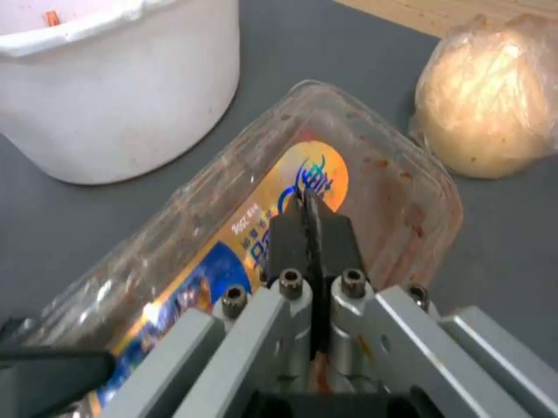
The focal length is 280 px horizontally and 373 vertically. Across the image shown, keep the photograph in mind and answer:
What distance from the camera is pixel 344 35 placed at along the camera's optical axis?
0.28 metres

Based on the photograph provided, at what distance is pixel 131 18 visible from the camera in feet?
0.46

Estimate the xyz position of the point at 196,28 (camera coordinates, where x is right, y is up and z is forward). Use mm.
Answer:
(-52, 83, 176)

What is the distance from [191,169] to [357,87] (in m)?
0.14

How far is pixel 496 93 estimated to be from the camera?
15.7cm

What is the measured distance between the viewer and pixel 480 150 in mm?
168

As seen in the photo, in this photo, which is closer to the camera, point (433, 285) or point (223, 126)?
point (433, 285)

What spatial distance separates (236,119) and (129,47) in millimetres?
93

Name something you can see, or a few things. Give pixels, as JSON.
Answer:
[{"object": "orange-and-blue label", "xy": [275, 184]}]

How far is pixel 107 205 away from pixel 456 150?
0.765ft

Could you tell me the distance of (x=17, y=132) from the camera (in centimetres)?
17.3

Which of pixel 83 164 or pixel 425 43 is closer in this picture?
pixel 83 164

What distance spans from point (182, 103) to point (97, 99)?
5.1 cm

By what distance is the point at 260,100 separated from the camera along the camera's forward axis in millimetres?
242

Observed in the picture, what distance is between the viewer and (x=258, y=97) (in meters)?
0.24

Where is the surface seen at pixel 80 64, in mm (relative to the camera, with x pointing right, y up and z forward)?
(-101, 54, 142)

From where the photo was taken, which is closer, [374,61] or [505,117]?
[505,117]

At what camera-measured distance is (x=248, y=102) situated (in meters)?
0.24
